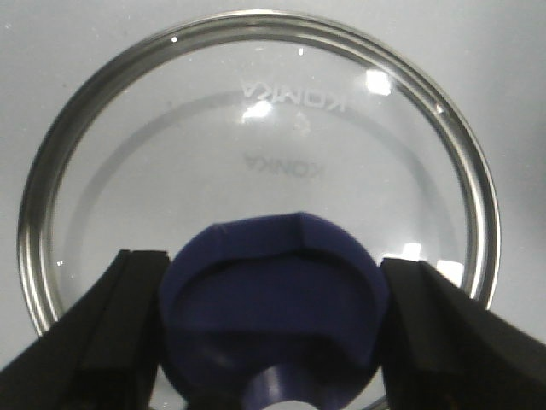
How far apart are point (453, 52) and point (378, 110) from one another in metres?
0.04

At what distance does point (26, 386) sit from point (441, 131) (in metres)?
0.16

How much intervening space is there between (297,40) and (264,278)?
10.5cm

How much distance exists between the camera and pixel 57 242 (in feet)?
0.55

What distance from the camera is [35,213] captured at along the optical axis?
0.518ft

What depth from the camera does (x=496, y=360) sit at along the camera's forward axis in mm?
72

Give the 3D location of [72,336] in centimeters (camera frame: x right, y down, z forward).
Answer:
(-3.6, 2.7, 7.6)

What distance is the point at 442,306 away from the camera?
8.9 cm

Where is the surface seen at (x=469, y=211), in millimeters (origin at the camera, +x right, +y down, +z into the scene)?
(79, 10, 169)

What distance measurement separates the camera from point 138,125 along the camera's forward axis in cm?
16.4

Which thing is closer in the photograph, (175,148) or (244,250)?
(244,250)

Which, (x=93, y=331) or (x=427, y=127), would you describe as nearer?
(x=93, y=331)

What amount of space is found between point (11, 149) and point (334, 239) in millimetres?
139

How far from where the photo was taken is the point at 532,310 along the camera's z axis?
178mm

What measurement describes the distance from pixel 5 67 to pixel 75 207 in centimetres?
5.9

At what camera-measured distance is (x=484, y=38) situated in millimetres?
166

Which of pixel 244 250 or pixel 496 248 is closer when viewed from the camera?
pixel 244 250

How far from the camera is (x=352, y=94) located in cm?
16.6

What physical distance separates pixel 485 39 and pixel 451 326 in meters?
0.13

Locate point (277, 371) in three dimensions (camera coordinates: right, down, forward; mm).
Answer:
(1, 40, 90)

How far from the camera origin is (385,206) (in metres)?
0.17
